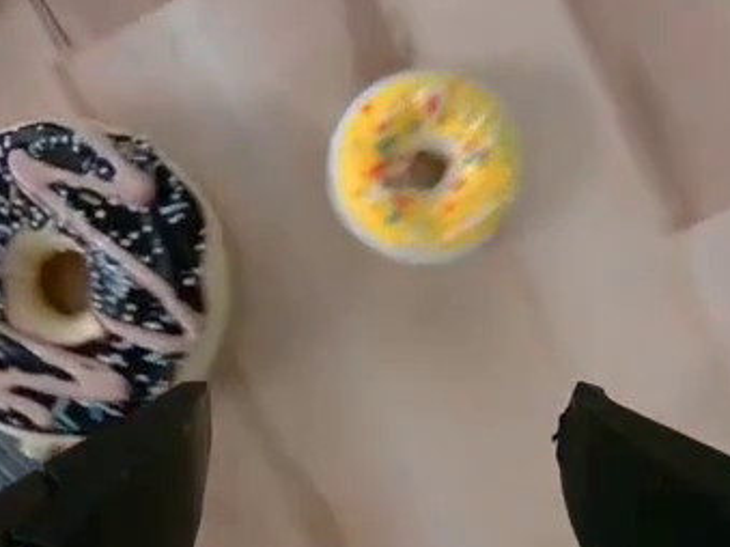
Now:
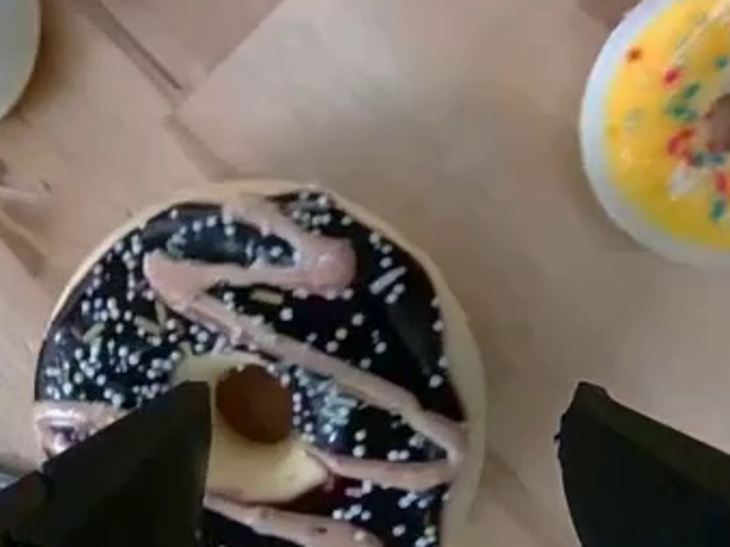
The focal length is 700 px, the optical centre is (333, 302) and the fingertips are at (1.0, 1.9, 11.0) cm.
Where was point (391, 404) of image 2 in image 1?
[156, 291]
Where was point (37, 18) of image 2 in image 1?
out of view
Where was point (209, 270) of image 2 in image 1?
[54, 171]
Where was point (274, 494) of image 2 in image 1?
[63, 339]
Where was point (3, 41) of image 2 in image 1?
out of view
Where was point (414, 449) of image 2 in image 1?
[164, 323]
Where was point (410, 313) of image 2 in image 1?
[184, 234]
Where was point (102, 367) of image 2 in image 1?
out of view
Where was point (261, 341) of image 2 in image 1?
[78, 228]
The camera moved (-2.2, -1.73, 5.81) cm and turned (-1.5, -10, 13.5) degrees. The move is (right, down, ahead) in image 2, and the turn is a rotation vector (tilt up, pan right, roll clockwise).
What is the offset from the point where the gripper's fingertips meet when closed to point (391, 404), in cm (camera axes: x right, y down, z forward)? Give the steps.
In image 1: (156, 291)
Lens distortion: small
With the camera's turn undone = (156, 291) rotated by (1.5, 10, -13.5) degrees = (281, 300)
Parallax in x = 281 - 391 = -110 px
Pixels from centre = 281 - 333 = -52 px
Depth = (focal length * move right - pixels from centre * move ahead) / parallax = (700 * (-2.2) - (-52) * 5.81) / (-110) = (-1540 - (-302.12)) / (-110) = -1237.88 / (-110) = 11.3 cm
Right of the camera = (x - centre x) * depth / focal length = (391 - 333) * 11.3 / 700 = 0.9 cm
Down from the camera = (y - centre y) * depth / focal length = (404 - 302) * 11.3 / 700 = 1.6 cm
Offset = (right, down, depth) - fingertips = (0.9, 1.6, 11.3) - (1.0, 1.9, 11.0) = (-0.1, -0.3, 0.3) cm
Between the fingers? yes
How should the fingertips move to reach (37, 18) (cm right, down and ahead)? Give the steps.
In image 1: out of view, so can't triangulate
Estimated depth ~ 13.4 cm
Right of the camera = (x - centre x) * depth / focal length = (37 - 333) * 13.4 / 700 = -5.7 cm
Down from the camera = (y - centre y) * depth / focal length = (18 - 302) * 13.4 / 700 = -5.4 cm
Offset = (right, down, depth) - fingertips = (-5.7, -5.4, 13.4) - (1.0, 1.9, 11.0) = (-6.7, -7.3, 2.4) cm
Between the fingers? no
